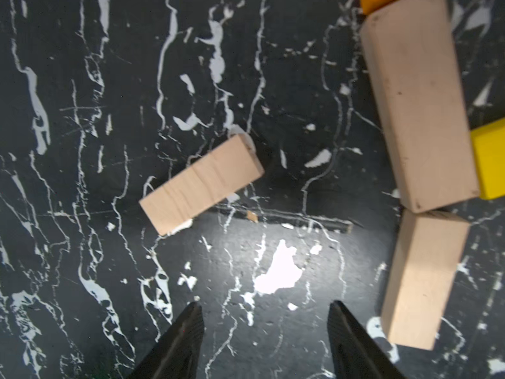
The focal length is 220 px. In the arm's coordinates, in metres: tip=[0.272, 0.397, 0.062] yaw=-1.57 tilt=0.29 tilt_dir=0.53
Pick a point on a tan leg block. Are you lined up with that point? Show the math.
Tan leg block: pixel (425, 280)
Spot straight below the gripper: (279, 254)
Offset right in the picture ≈ 0.081 m
Offset up in the picture ≈ -0.001 m
Picture right, in the arm's axes = (cos(yaw), sin(yaw)) = (cos(-1.57), sin(-1.57)) = (0.001, -1.000)
Picture up, in the arm's axes = (-sin(yaw), cos(yaw)) = (1.000, 0.001)
Move = offset right × picture right + offset up × picture up = 0.081 × (0.001, -1.000) + (-0.001) × (1.000, 0.001) = (-0.001, -0.081) m
Target = tip + move = (0.272, 0.397) + (-0.001, -0.081) = (0.271, 0.316) m
Distance to move = √((-0.001)² + (-0.081)²) = 0.081 m
Lined up (within 0.02 m)? 0.081 ≥ 0.02, so no
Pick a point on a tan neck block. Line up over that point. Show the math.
Tan neck block: pixel (418, 102)
Spot straight below the gripper: (279, 254)
Offset right in the picture ≈ 0.063 m
Offset up in the picture ≈ 0.085 m
Picture right, in the arm's axes = (cos(yaw), sin(yaw)) = (cos(-1.57), sin(-1.57)) = (0.001, -1.000)
Picture up, in the arm's axes = (-sin(yaw), cos(yaw)) = (1.000, 0.001)
Move = offset right × picture right + offset up × picture up = 0.063 × (0.001, -1.000) + 0.085 × (1.000, 0.001) = (0.085, -0.063) m
Target = tip + move = (0.272, 0.397) + (0.085, -0.063) = (0.357, 0.334) m
Distance to move = √(0.085² + (-0.063)²) = 0.106 m
Lined up to begin with (within 0.02 m)? 0.106 ≥ 0.02, so no
